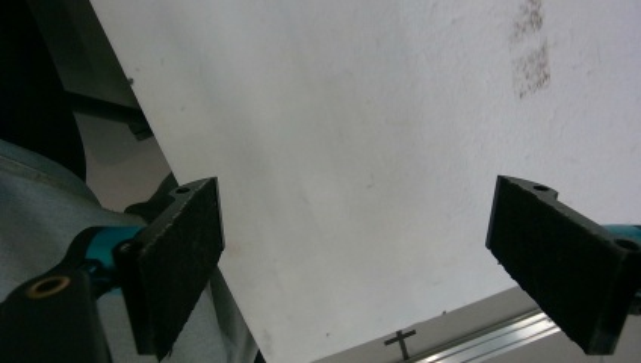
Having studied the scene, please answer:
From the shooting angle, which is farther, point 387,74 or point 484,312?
point 484,312

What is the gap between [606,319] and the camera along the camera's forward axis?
65 millimetres

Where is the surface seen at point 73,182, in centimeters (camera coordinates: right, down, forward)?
(-18.1, 0.0, 24.0)

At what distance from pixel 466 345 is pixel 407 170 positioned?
1.122 m

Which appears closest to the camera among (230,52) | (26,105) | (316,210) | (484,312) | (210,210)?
(210,210)

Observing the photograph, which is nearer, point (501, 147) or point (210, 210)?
point (210, 210)

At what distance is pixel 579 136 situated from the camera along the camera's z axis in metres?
0.206

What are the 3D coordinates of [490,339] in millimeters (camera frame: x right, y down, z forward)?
(569, 521, 1080)

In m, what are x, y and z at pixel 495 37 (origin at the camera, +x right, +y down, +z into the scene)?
(0.099, -0.082, 0.184)

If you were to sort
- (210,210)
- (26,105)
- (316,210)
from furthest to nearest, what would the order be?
(26,105) → (316,210) → (210,210)

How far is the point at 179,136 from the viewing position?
0.173 meters

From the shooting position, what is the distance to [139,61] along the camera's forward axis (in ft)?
0.532

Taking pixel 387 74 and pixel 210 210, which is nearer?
pixel 210 210

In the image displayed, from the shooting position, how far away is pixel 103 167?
2.238 feet

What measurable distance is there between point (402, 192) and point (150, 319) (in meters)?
0.159

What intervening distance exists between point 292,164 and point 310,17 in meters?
0.077

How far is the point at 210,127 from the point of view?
0.571ft

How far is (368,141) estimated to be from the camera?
0.187 m

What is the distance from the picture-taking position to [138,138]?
0.630 metres

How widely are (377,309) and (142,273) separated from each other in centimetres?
18.2

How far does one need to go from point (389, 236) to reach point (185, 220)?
0.483 feet

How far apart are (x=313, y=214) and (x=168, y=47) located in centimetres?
11.6

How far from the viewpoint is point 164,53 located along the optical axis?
0.163 meters
